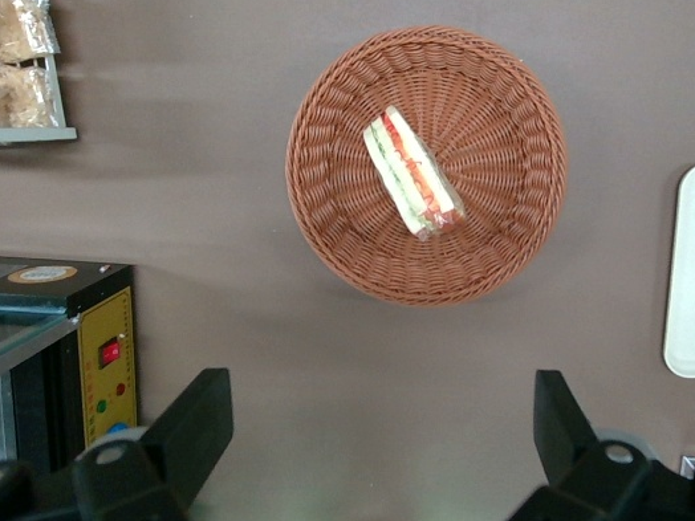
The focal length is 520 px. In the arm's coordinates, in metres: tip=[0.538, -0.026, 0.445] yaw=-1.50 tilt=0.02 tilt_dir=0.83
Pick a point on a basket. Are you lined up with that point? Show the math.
Basket: pixel (491, 169)
Where the gripper would land: (415, 218)
Offset right in the picture: about 0.082 m
Offset up in the picture: about 0.037 m
Picture right, in the arm's axes = (cos(yaw), sin(yaw)) = (cos(-1.50), sin(-1.50)) = (0.071, -0.997)
Picture up, in the arm's axes = (-sin(yaw), cos(yaw)) = (0.997, 0.071)
Move = offset right * picture right + offset up * picture up = 0.082 * (0.071, -0.997) + 0.037 * (0.997, 0.071) = (0.043, -0.079) m
Goal = tip + move = (0.538, -0.026) + (0.043, -0.079) = (0.581, -0.105) m
Distance to move = sqrt(0.043^2 + (-0.079)^2) = 0.090 m
Lined up (within 0.02 m)? 0.090 >= 0.02, so no
